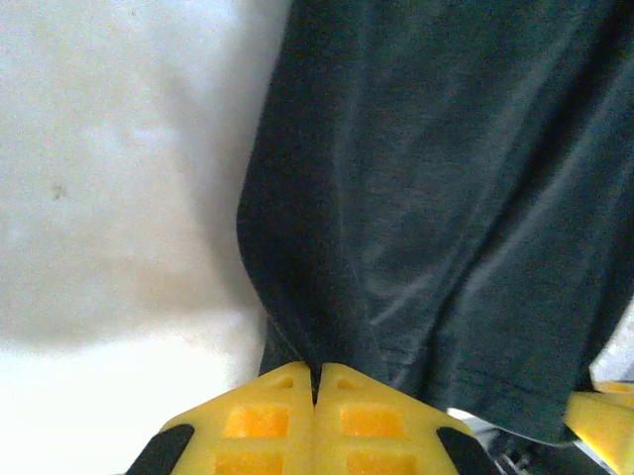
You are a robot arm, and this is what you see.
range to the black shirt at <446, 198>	12 centimeters
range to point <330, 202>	9 centimeters
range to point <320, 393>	7 centimeters
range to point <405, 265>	13 centimeters
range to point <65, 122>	7 centimeters
